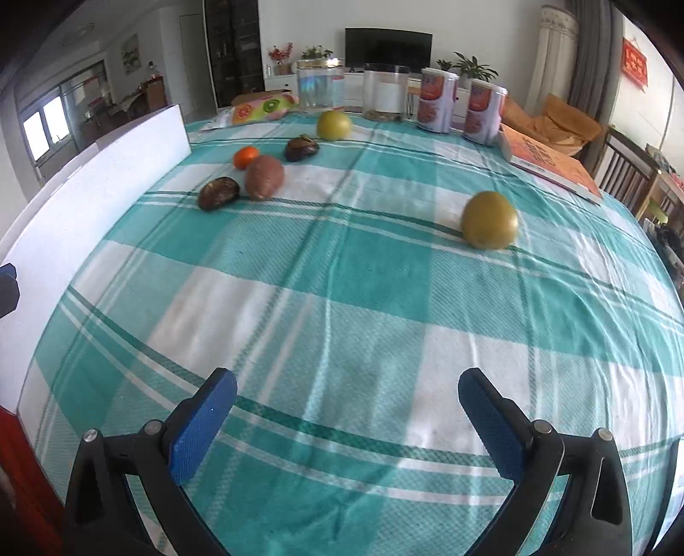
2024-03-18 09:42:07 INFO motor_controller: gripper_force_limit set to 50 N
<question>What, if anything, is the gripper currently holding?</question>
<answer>Nothing; the gripper is empty.</answer>
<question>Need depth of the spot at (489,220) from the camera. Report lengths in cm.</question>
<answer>16.9</answer>
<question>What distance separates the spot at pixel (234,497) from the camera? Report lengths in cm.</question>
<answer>9.2</answer>
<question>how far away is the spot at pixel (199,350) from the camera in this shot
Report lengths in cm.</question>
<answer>14.1</answer>
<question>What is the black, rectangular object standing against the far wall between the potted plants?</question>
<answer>It appears to be a television or monitor screen.</answer>
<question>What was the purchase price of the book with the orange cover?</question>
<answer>The photo cannot show its price.</answer>
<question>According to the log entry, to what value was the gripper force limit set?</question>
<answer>50 N</answer>
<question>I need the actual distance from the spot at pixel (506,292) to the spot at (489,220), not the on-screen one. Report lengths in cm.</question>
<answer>5.5</answer>
